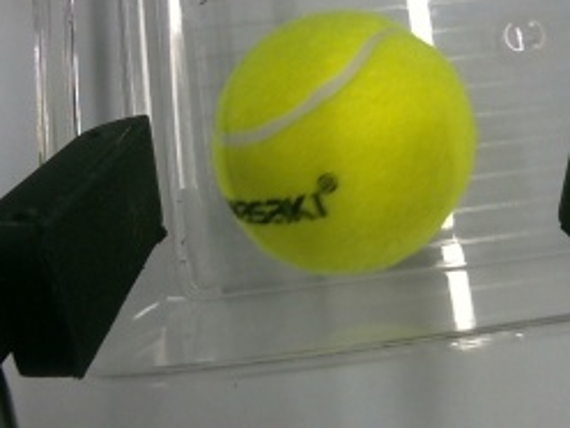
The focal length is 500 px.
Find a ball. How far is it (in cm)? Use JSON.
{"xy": [345, 143], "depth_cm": 9.2}
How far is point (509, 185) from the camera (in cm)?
17.3
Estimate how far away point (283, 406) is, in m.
0.16
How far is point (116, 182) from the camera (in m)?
0.08
